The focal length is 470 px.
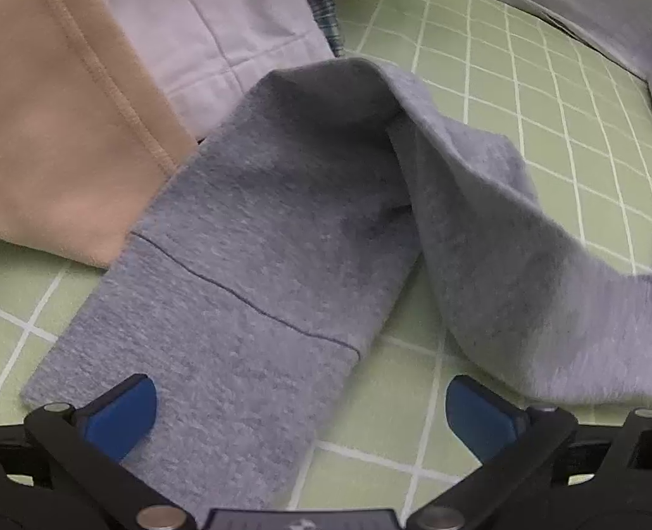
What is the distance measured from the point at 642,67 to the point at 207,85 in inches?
18.23

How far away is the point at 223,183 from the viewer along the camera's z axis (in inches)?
6.99

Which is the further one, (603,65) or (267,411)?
(603,65)

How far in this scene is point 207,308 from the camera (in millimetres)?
159

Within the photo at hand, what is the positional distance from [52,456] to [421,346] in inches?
5.20

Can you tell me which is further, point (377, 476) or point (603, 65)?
point (603, 65)

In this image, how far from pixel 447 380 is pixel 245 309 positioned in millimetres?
77

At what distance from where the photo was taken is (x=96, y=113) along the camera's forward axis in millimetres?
147

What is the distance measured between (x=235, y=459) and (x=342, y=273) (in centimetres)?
7.7

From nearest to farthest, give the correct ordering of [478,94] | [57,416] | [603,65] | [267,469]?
1. [57,416]
2. [267,469]
3. [478,94]
4. [603,65]

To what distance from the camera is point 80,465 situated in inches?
2.74

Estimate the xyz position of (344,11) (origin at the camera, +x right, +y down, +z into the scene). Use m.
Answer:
(0.016, -0.185, 0.312)

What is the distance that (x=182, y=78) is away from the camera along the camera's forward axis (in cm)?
17.2

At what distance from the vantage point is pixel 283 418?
0.471 ft

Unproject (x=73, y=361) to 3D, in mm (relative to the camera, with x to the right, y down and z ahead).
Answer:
(-83, 32, 139)

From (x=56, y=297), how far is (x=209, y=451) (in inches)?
3.23

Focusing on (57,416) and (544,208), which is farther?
(544,208)

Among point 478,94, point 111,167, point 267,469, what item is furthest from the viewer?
point 478,94

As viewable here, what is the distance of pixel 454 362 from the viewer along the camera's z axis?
0.170 m

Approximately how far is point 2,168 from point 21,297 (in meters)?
0.050

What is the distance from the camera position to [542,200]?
0.232m

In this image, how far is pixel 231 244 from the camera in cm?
17.1

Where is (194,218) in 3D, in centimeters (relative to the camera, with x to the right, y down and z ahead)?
(-4.9, -1.8, 17.2)
